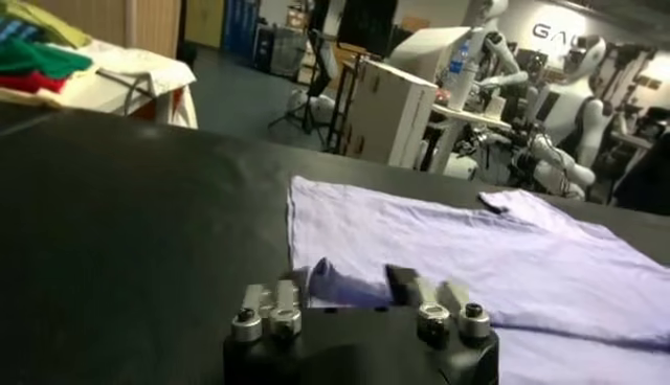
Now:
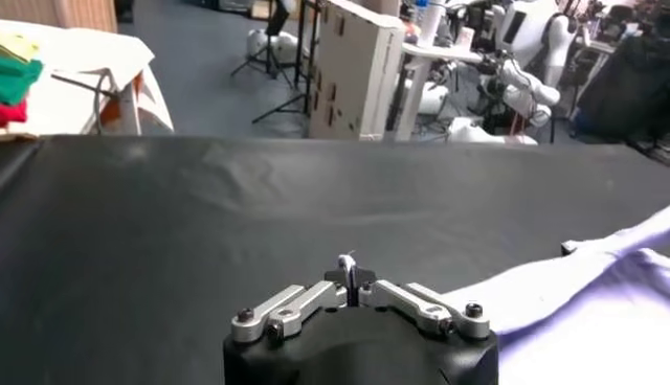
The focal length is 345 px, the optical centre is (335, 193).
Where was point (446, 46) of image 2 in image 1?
[476, 112]
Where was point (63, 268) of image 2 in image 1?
[32, 206]
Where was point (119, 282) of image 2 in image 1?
[85, 229]
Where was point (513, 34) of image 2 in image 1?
[546, 112]
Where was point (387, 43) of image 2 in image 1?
[418, 99]
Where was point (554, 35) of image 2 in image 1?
[588, 116]
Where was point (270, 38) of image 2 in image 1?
[310, 97]
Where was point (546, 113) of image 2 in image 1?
[580, 195]
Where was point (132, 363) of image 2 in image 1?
[63, 305]
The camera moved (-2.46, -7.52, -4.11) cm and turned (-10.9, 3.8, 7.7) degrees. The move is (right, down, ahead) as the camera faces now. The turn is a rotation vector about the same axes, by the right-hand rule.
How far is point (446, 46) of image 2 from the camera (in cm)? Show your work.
Same point in image 1: (476, 112)
Lens distortion: small
Without the rotation = (476, 112) rotated by (10.9, -3.8, -7.7) degrees = (442, 24)
Parallax in y = 24 - 46 = -22 px
Pixels from centre = 24 - 193 = -169 px
Depth = (focal length * move down - pixels from centre * move ahead) / parallax = (345 * (-7.52) - (-169) * (-4.11)) / (-22) = (-2594.4 - 694.59) / (-22) = -3288.99 / (-22) = 149.5 cm
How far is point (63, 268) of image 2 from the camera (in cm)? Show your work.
Same point in image 1: (32, 206)
Lens distortion: small
Without the rotation = (32, 206) rotated by (10.9, -3.8, -7.7) degrees = (-11, 184)
Parallax in y = 184 - 268 = -84 px
Pixels from centre = 184 - 193 = -9 px
Depth = (focal length * move down - pixels from centre * move ahead) / parallax = (345 * (-7.52) - (-9) * (-4.11)) / (-84) = (-2594.4 - 36.99) / (-84) = -2631.39 / (-84) = 31.3 cm
